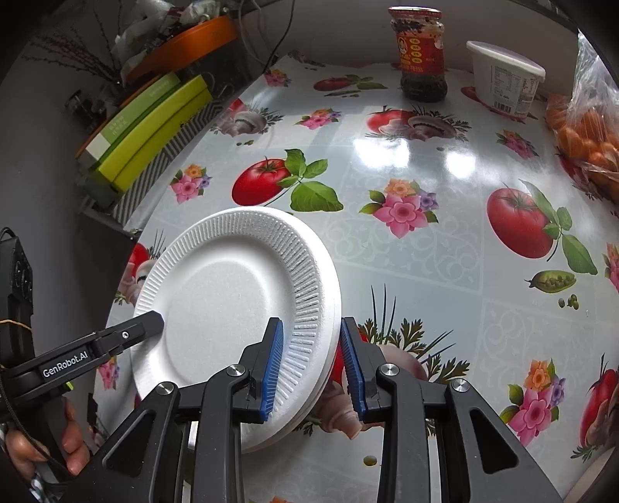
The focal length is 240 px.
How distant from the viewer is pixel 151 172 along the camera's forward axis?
1.073 ft

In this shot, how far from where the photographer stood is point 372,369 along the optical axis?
7.9cm

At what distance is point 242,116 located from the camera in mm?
295

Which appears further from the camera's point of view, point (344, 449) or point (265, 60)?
point (265, 60)

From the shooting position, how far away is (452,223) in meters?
0.15

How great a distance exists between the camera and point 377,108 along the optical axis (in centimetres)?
24.2

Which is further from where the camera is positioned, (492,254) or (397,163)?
(397,163)

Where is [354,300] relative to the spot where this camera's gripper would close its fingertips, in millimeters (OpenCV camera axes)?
(27, -13, 17)

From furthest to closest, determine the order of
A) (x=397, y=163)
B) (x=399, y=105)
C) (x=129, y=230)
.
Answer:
1. (x=129, y=230)
2. (x=399, y=105)
3. (x=397, y=163)

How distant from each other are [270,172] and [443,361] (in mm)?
225

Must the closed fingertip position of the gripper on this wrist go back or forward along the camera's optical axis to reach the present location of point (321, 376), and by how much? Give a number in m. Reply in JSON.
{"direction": "back", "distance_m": 0.026}

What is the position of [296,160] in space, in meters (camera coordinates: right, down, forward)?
(-0.013, -0.105, 0.228)

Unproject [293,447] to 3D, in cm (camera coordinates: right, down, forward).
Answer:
(-1.0, 11.2, 11.3)

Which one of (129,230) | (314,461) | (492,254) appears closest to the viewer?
(314,461)

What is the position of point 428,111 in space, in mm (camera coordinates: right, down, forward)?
(145, -183, 218)

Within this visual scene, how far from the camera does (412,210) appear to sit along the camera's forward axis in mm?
163

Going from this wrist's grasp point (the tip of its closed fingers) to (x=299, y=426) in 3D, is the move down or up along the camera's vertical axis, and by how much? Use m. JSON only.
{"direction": "down", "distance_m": 0.063}

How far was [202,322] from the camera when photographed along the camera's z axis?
0.15 metres

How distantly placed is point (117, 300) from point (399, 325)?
11.41 inches

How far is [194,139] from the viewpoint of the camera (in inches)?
14.88

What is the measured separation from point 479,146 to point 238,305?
10.35 inches

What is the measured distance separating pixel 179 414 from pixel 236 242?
0.12 metres

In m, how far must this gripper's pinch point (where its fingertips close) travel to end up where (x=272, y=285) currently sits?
0.04

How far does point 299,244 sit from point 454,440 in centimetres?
12.3

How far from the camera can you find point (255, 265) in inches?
6.11

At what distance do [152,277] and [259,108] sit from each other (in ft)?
0.95

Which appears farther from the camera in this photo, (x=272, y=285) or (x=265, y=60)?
(x=265, y=60)
